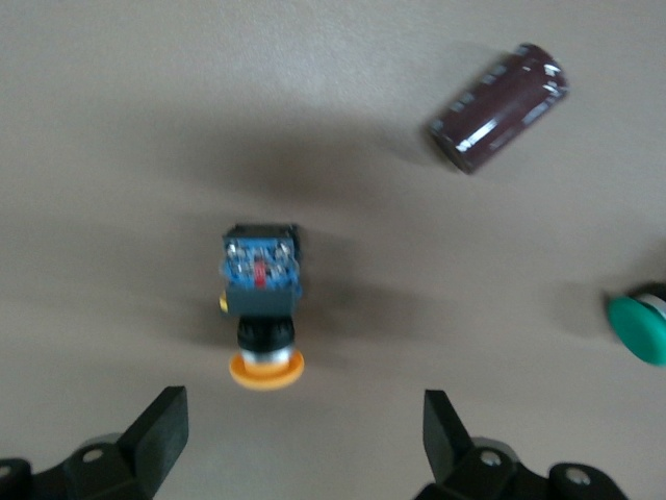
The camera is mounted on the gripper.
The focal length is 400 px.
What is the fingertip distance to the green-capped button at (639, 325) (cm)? Around 17.4 cm, I'd say.
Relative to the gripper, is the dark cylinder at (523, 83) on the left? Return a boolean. false
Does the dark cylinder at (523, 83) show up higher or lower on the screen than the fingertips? In the frame, the dark cylinder at (523, 83) appears higher than the fingertips.
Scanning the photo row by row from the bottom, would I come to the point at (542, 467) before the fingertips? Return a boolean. True.
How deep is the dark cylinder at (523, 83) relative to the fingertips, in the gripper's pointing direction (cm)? 1.5 cm or so.
